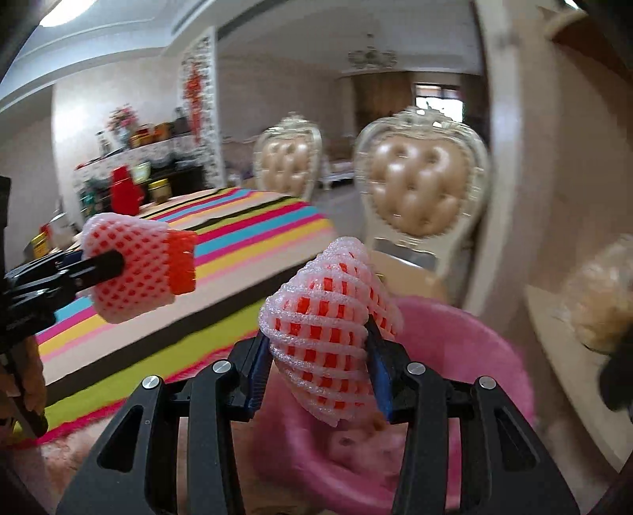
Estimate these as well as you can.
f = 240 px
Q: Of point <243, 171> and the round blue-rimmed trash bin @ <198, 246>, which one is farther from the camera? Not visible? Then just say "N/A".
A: N/A
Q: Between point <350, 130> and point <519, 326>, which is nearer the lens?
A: point <519, 326>
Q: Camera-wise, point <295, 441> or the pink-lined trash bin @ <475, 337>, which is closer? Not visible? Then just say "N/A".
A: point <295, 441>
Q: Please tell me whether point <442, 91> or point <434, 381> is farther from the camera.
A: point <442, 91>
